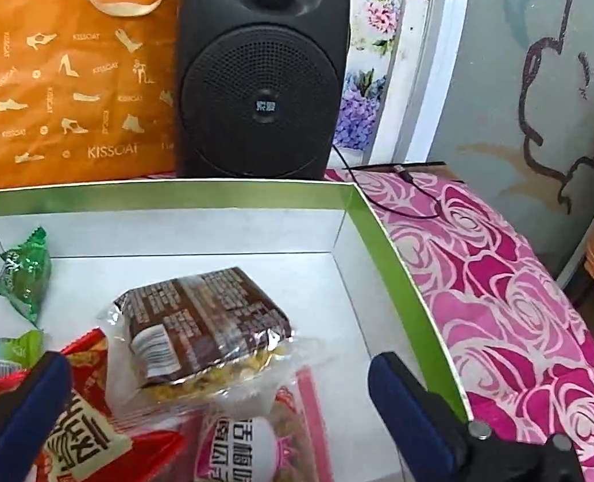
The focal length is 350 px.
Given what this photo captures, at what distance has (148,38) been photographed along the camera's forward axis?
0.834 feet

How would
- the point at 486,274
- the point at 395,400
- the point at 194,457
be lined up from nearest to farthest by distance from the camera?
the point at 395,400
the point at 194,457
the point at 486,274

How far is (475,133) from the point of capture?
483mm

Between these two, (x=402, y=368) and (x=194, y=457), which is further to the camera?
(x=194, y=457)

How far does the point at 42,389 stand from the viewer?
0.070 m

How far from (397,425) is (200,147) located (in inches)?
8.46

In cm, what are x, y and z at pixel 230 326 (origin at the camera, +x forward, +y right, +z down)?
(15.7, -3.0, 3.9)

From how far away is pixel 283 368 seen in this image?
158 mm

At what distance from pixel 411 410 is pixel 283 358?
0.285 feet

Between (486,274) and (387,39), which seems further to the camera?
(387,39)

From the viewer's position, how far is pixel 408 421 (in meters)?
0.082

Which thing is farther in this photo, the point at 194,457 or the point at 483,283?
the point at 483,283

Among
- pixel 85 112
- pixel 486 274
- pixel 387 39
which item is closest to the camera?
pixel 85 112

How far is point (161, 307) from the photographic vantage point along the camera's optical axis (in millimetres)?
169

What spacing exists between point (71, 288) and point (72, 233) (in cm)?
4.0

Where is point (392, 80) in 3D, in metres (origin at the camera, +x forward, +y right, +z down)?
(0.401, 0.127, -0.197)

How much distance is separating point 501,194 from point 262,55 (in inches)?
21.69

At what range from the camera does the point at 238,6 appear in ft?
0.626

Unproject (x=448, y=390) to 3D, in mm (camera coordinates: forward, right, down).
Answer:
(146, 75, 68)

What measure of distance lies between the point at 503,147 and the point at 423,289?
395 millimetres

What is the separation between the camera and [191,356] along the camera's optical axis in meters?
0.142

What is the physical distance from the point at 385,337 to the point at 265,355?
0.286 ft

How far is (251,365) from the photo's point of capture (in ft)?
0.490
